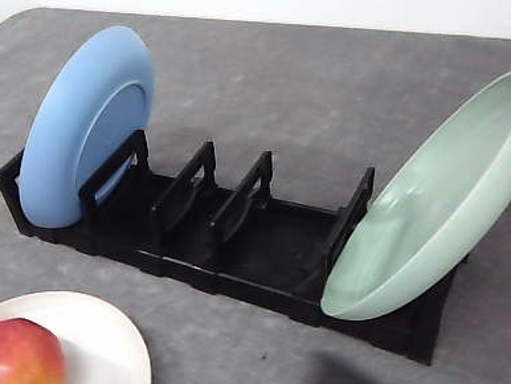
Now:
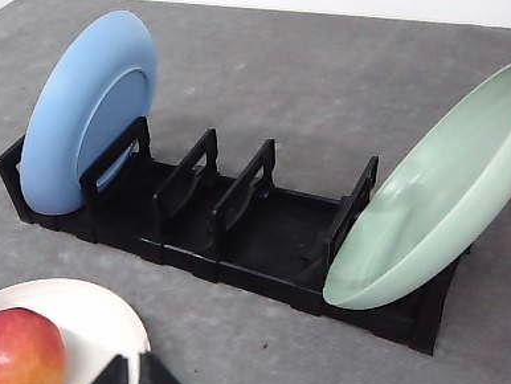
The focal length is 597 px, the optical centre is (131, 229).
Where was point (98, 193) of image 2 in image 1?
[97, 206]
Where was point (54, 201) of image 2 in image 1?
[53, 214]
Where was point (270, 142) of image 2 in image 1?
[267, 154]
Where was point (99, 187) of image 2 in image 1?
[99, 199]
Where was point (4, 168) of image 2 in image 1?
[3, 182]
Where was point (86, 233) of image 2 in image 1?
[85, 246]
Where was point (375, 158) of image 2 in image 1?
[371, 169]
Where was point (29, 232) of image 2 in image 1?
[28, 245]
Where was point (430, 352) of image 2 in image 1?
[429, 363]
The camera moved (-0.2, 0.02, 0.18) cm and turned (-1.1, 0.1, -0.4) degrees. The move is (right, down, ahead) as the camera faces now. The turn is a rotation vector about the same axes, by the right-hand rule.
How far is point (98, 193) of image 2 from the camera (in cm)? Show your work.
In image 1: (97, 206)
Lens distortion: small
Corrected for the turn = (97, 206) rotated by (1.1, -0.1, 0.4) degrees = (96, 194)
Shift in x = 96 - 98 = -2 px, too small to triangulate
Depth ≈ 57.2 cm
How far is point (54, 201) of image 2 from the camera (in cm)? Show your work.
In image 1: (53, 214)
Lens distortion: small
Corrected for the turn = (53, 214) rotated by (1.1, -0.1, 0.4) degrees = (52, 202)
Shift in x = 52 - 54 = -2 px, too small to triangulate
Depth ≈ 53.0 cm
